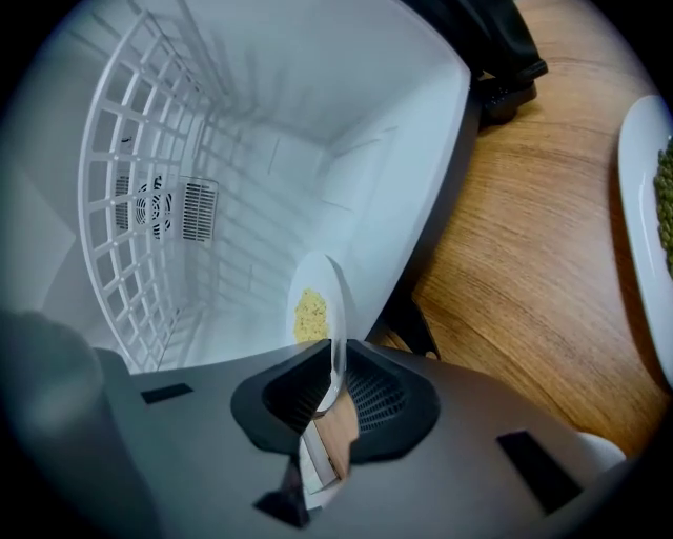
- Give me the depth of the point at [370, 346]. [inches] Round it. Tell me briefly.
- In this image, the depth of the point at [370, 346] is roughly 4 inches.
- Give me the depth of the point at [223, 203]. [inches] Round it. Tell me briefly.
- In this image, the depth of the point at [223, 203] is roughly 8 inches.
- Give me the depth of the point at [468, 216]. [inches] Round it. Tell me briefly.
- In this image, the depth of the point at [468, 216] is roughly 4 inches.
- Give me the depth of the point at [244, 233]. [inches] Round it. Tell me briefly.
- In this image, the depth of the point at [244, 233] is roughly 9 inches.
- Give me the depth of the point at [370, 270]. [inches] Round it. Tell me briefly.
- In this image, the depth of the point at [370, 270] is roughly 4 inches.
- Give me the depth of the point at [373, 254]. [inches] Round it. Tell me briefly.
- In this image, the depth of the point at [373, 254] is roughly 4 inches.
